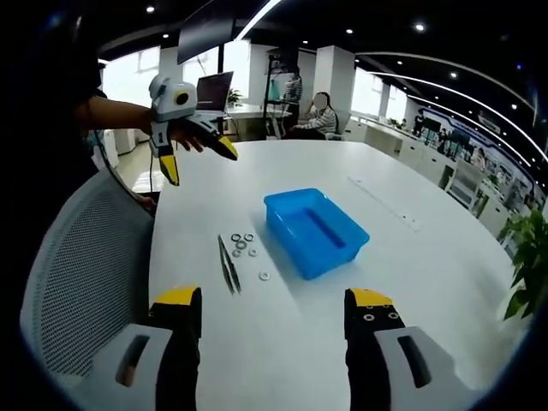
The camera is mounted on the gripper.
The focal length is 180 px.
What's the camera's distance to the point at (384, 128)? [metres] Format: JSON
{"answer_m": 2.73}
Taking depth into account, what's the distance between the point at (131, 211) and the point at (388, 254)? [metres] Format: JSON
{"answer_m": 0.51}
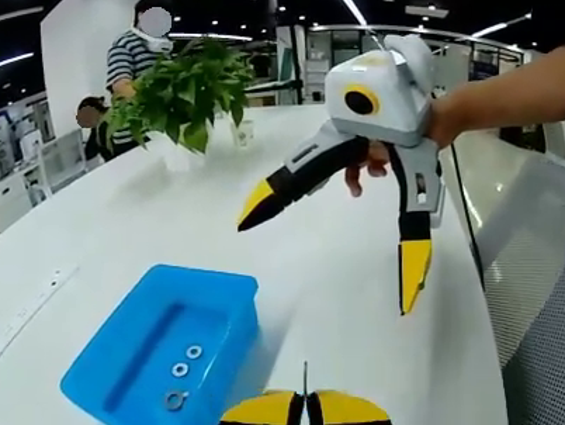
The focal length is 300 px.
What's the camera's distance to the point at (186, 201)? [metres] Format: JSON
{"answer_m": 0.57}
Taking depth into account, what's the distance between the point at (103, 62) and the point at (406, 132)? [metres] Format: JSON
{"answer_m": 3.44}
